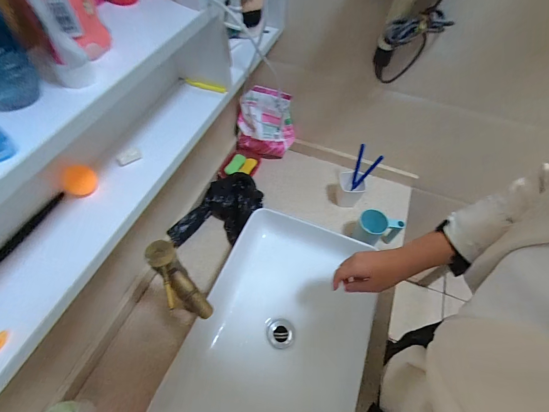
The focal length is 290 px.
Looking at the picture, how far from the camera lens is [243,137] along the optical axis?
2.946 ft

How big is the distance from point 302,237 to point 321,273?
0.327 ft

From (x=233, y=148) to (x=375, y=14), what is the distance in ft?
1.73

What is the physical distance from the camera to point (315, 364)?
2.048 ft

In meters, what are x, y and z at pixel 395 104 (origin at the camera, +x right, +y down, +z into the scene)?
(0.295, -0.247, 0.702)

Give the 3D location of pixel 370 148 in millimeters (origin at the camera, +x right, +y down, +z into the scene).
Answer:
(277, -167, 826)

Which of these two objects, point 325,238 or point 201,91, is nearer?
point 201,91

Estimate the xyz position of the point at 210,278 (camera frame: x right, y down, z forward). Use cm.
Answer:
(-16.4, 18.6, 74.0)

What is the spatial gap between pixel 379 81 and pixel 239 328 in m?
0.63

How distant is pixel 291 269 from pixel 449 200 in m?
0.55

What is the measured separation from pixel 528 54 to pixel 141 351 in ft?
3.29

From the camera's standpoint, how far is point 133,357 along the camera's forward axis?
2.078ft

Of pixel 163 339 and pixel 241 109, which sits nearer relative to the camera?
pixel 163 339

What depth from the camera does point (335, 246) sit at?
28.40 inches

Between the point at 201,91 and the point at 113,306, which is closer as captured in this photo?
the point at 201,91

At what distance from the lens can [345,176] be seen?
2.613 ft

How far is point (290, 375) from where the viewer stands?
23.66 inches

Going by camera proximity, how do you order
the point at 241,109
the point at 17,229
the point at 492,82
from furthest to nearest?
the point at 241,109, the point at 492,82, the point at 17,229

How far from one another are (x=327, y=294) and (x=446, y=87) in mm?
543

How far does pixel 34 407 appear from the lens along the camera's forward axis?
51.8 cm

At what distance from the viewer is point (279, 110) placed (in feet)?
2.79

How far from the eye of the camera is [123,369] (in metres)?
0.62

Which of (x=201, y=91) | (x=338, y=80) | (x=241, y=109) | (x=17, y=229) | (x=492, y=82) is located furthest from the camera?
(x=241, y=109)
